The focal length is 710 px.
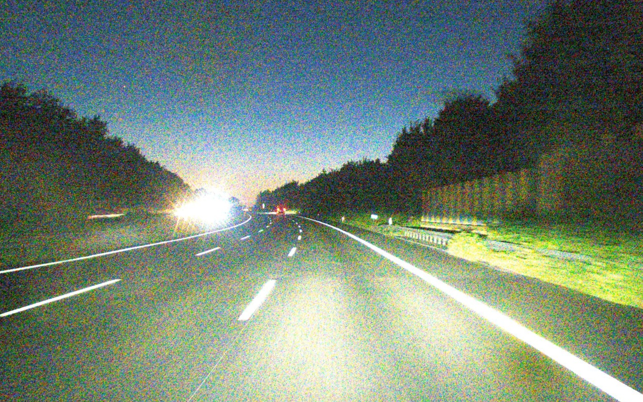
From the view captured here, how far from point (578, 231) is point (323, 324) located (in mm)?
10072

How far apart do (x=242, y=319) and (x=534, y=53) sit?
22.3 metres

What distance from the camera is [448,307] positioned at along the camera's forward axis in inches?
481

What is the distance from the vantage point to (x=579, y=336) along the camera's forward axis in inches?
358

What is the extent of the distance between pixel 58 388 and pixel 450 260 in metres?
19.9

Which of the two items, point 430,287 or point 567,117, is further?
point 567,117

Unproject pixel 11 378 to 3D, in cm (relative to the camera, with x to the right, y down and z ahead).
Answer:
(-294, 161, 682)

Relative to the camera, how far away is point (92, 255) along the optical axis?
28.6 meters

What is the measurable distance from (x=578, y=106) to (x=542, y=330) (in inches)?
715

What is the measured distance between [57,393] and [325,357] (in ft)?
9.25

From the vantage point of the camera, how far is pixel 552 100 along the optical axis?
2673 centimetres

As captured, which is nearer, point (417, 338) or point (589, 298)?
point (417, 338)

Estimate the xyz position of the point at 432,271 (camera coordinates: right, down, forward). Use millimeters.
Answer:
(3086, 1878, 19630)

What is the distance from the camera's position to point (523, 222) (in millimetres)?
24981

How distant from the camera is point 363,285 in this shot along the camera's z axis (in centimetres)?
1614

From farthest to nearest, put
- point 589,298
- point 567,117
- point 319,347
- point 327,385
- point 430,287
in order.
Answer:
point 567,117
point 430,287
point 589,298
point 319,347
point 327,385

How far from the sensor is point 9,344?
8769 millimetres

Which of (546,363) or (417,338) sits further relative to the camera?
(417,338)

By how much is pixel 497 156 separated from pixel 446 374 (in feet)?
131

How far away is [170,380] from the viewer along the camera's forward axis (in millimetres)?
6694

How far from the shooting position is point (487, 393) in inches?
242

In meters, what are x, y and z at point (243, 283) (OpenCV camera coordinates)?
(-1.80, 1.82, 16.46)

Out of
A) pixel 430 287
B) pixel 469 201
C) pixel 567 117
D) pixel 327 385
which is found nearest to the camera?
pixel 327 385
